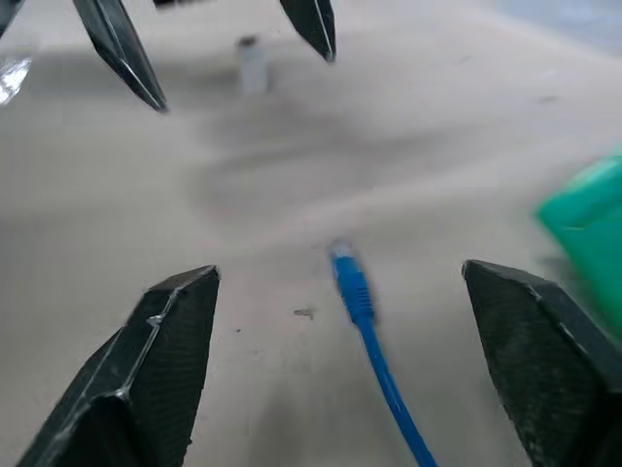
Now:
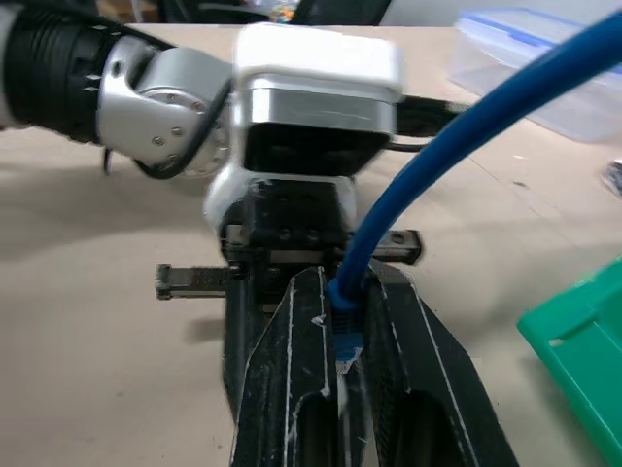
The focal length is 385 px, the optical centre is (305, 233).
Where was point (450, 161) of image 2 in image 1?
on the gripper
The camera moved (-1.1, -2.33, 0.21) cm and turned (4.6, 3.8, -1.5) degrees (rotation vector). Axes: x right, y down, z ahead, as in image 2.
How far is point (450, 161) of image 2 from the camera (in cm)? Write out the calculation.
Match in image 1: it moves with the camera, so can't triangulate
Depth by eye: about 6.1 cm
